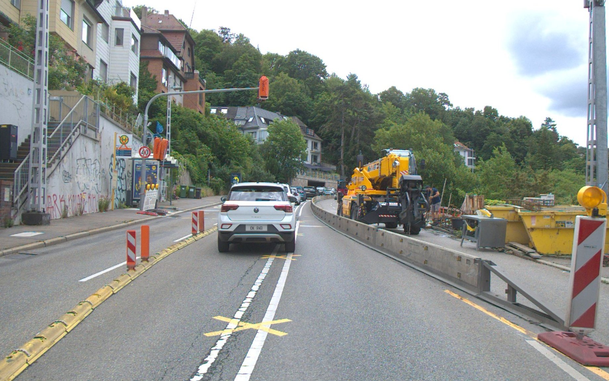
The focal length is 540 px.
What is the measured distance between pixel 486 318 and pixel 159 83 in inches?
2514

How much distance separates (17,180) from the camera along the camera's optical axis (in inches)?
684

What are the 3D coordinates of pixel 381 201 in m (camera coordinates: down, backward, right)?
(0.35, -18.50, 2.65)

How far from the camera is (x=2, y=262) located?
10692 mm

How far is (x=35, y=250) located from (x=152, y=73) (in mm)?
56622

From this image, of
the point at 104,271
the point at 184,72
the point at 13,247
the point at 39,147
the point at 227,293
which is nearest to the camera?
the point at 227,293

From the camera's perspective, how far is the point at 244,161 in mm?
68625

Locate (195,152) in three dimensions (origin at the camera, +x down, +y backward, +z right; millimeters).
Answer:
(-3944, -58410, -11867)

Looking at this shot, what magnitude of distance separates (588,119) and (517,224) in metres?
4.81

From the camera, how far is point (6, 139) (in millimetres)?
18503

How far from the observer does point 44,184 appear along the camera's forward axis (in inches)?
668

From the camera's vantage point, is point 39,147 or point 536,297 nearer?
point 536,297

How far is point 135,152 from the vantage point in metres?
30.9

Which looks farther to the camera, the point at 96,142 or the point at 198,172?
the point at 198,172

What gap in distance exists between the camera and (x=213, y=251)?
40.1ft

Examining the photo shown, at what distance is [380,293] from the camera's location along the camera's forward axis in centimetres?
790

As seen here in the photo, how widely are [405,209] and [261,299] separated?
32.5 ft

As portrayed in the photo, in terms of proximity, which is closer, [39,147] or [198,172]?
[39,147]

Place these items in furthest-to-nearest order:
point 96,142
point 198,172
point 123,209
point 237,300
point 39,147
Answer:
point 198,172, point 123,209, point 96,142, point 39,147, point 237,300

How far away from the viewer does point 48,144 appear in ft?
57.8

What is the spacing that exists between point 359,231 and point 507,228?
412cm

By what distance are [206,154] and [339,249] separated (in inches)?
1861

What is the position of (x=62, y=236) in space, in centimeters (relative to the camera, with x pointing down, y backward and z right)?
(119, -1454, -653)
